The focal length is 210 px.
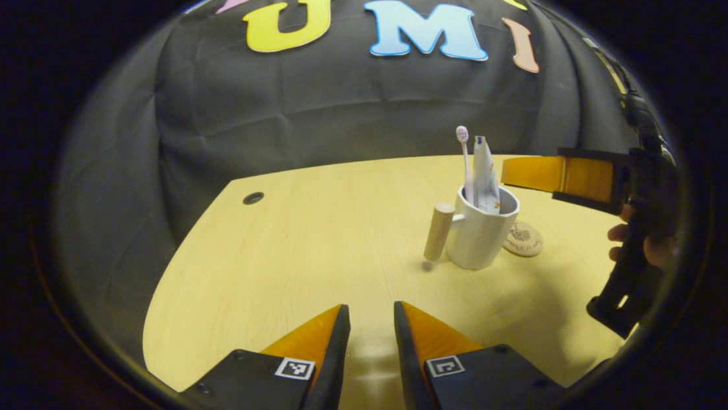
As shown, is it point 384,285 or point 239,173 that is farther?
point 239,173

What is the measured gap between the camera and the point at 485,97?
549 mm

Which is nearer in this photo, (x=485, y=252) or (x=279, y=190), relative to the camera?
(x=485, y=252)

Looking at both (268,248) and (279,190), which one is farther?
(279,190)

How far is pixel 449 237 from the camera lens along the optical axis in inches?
10.57

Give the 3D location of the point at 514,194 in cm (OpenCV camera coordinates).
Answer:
(36.2, -3.2, 40.5)

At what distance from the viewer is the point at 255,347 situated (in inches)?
6.58

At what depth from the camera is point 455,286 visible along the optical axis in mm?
236

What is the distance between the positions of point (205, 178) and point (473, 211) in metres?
0.867

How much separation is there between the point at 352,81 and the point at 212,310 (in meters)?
0.731

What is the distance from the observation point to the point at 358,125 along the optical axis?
2.023 feet

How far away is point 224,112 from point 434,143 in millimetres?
744

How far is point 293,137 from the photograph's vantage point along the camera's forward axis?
622 millimetres

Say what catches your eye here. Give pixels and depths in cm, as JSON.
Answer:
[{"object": "coaster", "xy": [524, 239], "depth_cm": 27.8}, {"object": "cup", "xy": [480, 232], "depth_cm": 22.0}]

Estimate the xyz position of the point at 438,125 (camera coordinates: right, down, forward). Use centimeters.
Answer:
(24.6, -30.0, 61.5)

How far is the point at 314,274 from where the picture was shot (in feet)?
0.890

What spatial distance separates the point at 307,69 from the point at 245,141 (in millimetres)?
347

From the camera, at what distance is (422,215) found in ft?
1.214
